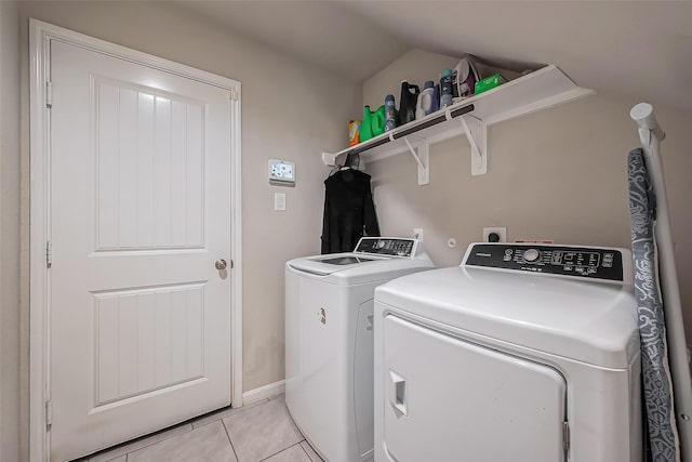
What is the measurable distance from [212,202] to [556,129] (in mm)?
1942

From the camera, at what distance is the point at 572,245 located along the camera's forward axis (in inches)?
45.4

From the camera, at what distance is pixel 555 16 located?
0.74m

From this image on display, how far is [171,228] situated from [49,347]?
773 millimetres

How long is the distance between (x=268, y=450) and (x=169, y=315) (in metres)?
0.95

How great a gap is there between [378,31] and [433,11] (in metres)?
0.89

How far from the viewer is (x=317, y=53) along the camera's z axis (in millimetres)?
2062

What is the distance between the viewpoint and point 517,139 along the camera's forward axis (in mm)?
1390

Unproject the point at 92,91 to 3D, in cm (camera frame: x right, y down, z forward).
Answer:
(-133, -73, 142)

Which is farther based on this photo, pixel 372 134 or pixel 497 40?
pixel 372 134

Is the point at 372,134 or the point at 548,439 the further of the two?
the point at 372,134

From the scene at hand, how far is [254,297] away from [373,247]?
916mm

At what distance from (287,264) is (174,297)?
70 cm

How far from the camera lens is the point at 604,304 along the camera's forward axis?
0.67m

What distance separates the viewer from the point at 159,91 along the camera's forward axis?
1.60 m

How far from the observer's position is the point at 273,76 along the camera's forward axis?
6.65ft

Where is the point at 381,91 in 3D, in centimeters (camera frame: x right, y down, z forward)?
(30, -118, 229)

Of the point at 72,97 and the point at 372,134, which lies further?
the point at 372,134

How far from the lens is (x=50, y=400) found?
52.1 inches

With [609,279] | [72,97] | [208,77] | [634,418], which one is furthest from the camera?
[208,77]

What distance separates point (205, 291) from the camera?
1.74m

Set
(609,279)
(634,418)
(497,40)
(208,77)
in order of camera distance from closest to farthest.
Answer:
(634,418) → (609,279) → (497,40) → (208,77)

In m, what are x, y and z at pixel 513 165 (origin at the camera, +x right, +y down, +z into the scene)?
(0.87, -0.34, 1.41)
